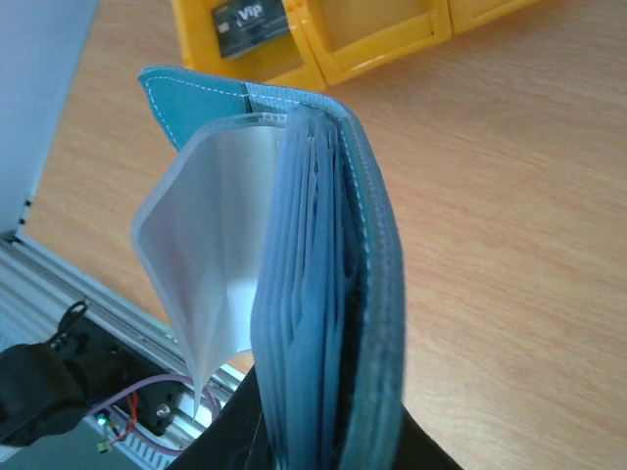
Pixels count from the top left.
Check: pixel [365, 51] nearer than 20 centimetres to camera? No
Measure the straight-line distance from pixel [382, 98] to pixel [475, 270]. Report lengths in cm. ~19.0 centimetres
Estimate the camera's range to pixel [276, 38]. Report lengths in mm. ~415 millimetres
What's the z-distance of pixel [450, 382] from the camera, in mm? ~358 millimetres
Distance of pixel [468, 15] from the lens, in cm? ~32.0 centimetres
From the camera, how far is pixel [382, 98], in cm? ~38.6 centimetres
